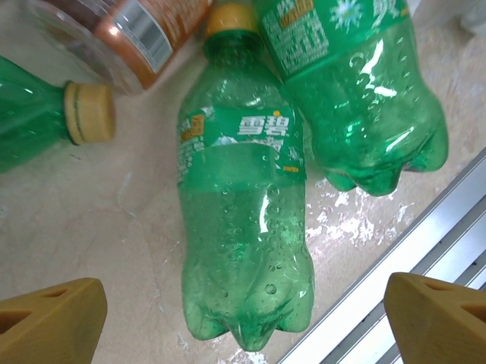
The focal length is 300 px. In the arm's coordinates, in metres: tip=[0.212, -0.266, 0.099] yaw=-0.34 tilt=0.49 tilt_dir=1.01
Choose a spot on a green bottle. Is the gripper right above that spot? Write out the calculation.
Green bottle: pixel (243, 227)
Spot straight below the gripper: (234, 265)
Gap right in the image: about 0.003 m
Gap up in the image: about 0.016 m
Image right, in the arm's axes = (cos(yaw), sin(yaw)) = (cos(-0.34), sin(-0.34)) = (0.943, -0.333)
Image up, in the arm's axes = (-sin(yaw), cos(yaw)) = (0.333, 0.943)
Move = gap right * image right + gap up * image up = 0.003 * (0.943, -0.333) + 0.016 * (0.333, 0.943) = (0.008, 0.014) m
Target = tip + move = (0.212, -0.266) + (0.008, 0.014) = (0.220, -0.252) m
Length of the move = sqrt(0.008^2 + 0.014^2) = 0.016 m
Lined up (within 0.02 m)? 0.016 < 0.02, so yes
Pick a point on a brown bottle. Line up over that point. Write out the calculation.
Brown bottle: pixel (144, 30)
Spot straight below the gripper: (234, 265)
Gap right in the image: about -0.037 m
Gap up in the image: about 0.095 m
Image right, in the arm's axes = (cos(yaw), sin(yaw)) = (cos(-0.34), sin(-0.34)) = (0.943, -0.333)
Image up, in the arm's axes = (-sin(yaw), cos(yaw)) = (0.333, 0.943)
Move = gap right * image right + gap up * image up = -0.037 * (0.943, -0.333) + 0.095 * (0.333, 0.943) = (-0.003, 0.102) m
Target = tip + move = (0.212, -0.266) + (-0.003, 0.102) = (0.209, -0.164) m
Length of the move = sqrt((-0.003)^2 + 0.102^2) = 0.102 m
Lined up before the move (within 0.02 m)? 0.102 >= 0.02, so no
